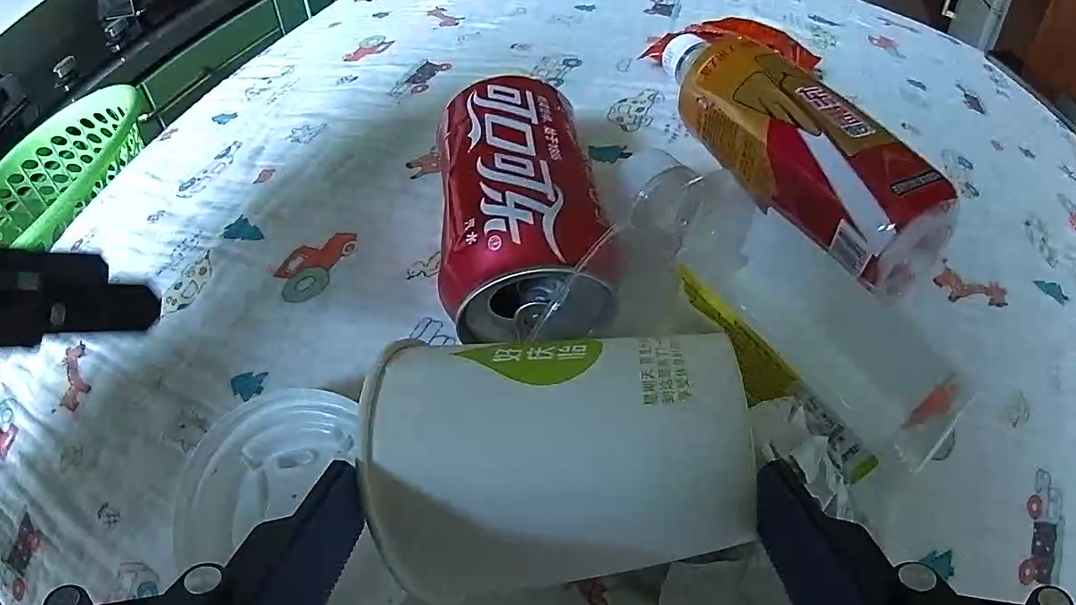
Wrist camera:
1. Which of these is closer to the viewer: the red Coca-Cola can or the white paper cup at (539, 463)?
It's the white paper cup.
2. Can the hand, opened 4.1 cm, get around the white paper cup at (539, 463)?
No
